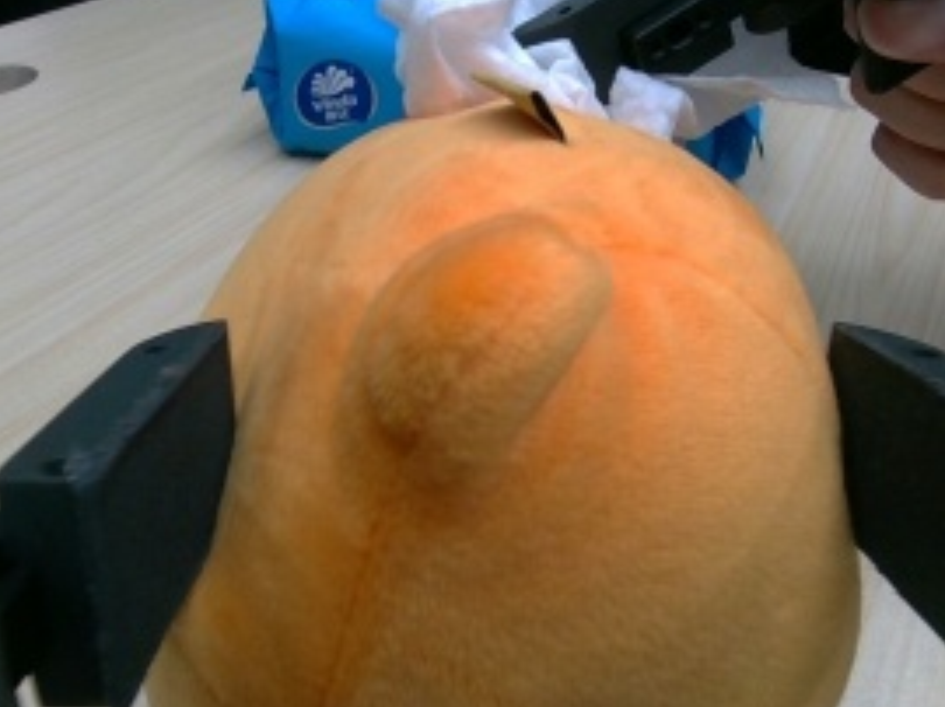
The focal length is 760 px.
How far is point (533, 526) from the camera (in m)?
0.069
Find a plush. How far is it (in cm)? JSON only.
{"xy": [533, 551], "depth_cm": 6.9}
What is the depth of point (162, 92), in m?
0.403
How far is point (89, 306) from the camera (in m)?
0.254
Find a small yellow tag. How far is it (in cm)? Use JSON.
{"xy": [537, 113], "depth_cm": 9.8}
